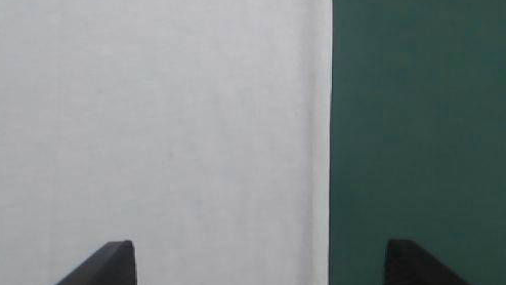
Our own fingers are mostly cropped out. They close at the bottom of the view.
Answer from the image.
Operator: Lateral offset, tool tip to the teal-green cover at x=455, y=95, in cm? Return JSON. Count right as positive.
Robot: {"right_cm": 11}
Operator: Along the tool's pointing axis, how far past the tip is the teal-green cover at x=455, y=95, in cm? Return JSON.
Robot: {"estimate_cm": 18}
